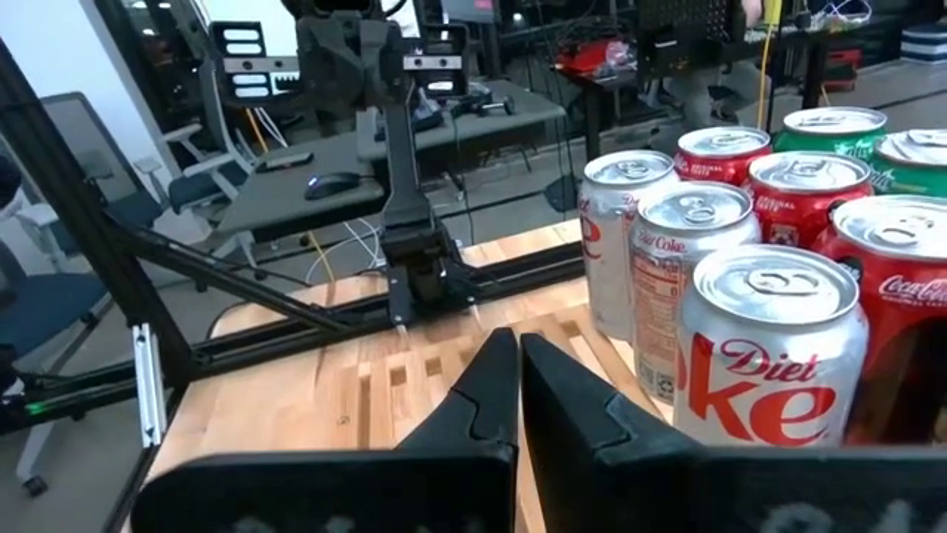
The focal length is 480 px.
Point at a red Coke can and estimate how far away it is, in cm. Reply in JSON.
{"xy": [804, 182], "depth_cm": 24.1}
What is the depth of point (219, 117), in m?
2.78
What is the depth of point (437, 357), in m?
0.37
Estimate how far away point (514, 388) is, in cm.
7.6
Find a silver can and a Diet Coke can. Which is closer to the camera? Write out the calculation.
Silver can: at (629, 172), depth ≈ 29.1 cm
Diet Coke can: at (774, 323), depth ≈ 16.2 cm
Comparison: 16.2 < 29.1
Answer: Diet Coke can
